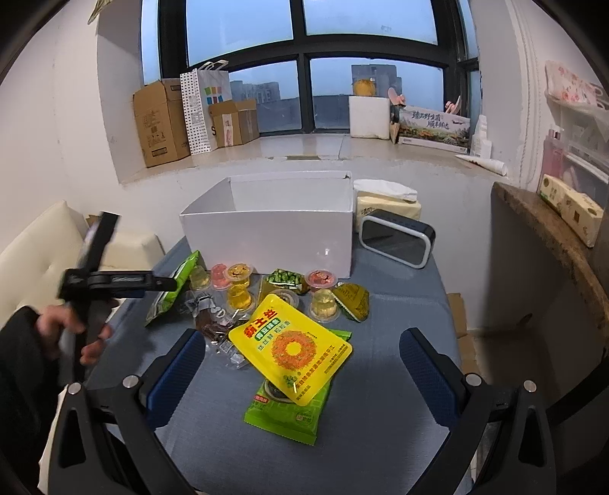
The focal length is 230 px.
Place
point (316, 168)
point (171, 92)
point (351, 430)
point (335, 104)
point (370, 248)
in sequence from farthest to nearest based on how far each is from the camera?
point (335, 104) → point (171, 92) → point (316, 168) → point (370, 248) → point (351, 430)

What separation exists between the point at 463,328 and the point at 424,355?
0.758m

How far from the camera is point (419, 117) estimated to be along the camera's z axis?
65.2 centimetres

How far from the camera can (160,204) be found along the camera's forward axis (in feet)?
2.508

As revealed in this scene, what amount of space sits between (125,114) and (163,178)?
1.499 ft

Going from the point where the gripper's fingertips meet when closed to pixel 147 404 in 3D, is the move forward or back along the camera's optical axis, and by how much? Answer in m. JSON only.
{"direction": "back", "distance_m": 0.074}

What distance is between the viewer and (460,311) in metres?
0.674

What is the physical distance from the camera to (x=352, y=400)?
0.218 metres

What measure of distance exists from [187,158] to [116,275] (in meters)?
0.819

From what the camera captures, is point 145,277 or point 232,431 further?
point 145,277

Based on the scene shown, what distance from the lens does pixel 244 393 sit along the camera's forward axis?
23.3cm

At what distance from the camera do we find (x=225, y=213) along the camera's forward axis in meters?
0.334

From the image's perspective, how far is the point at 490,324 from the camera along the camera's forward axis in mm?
783

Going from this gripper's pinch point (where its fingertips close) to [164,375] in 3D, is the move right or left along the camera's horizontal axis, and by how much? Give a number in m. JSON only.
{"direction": "left", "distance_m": 0.051}

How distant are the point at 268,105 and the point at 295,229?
1.005m

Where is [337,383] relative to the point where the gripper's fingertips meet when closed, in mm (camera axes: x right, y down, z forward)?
(41, 98, 108)

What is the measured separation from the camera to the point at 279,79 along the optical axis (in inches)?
34.76

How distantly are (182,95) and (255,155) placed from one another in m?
0.518

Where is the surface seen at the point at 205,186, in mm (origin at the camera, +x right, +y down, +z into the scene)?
(-306, -247, 683)

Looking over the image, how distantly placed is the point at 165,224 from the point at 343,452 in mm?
940

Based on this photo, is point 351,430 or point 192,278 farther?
point 192,278

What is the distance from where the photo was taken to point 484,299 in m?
0.711

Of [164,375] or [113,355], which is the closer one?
[164,375]

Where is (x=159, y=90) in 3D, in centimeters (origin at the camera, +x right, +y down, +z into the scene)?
(-57.5, -70.8, 62.5)

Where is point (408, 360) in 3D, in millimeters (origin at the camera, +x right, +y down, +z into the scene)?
(50, 45, 94)

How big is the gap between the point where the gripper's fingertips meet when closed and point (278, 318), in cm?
15.1

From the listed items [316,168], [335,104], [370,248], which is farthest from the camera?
[335,104]
